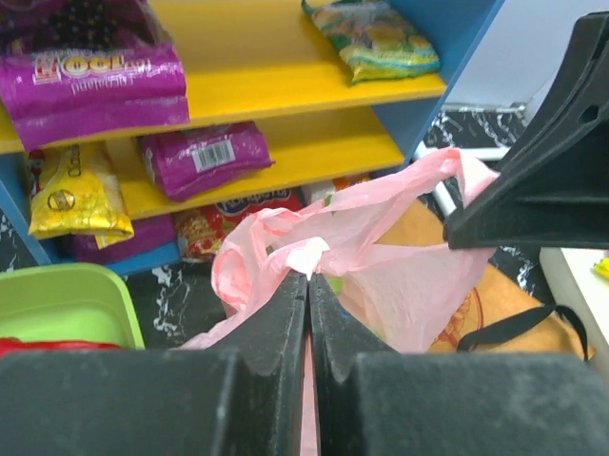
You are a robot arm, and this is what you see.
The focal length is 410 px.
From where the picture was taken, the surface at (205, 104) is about 0.401 metres away.
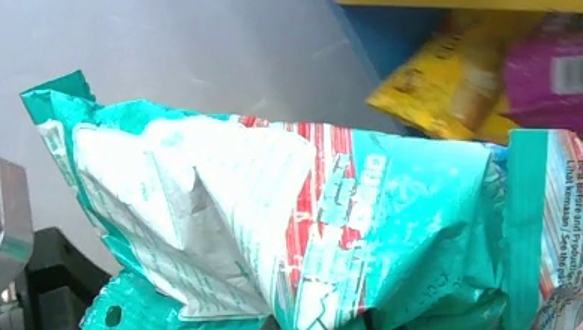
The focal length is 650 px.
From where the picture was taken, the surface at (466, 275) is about 0.115 metres away.
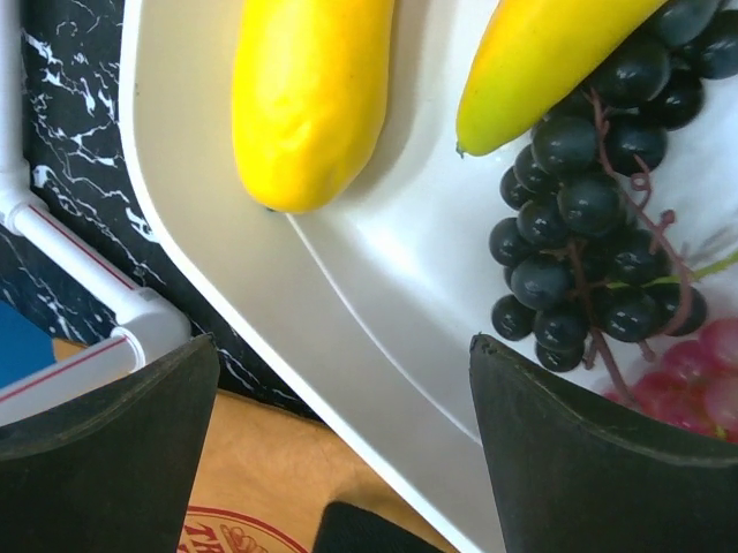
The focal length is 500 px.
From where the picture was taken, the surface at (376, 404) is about 0.199 metres away.
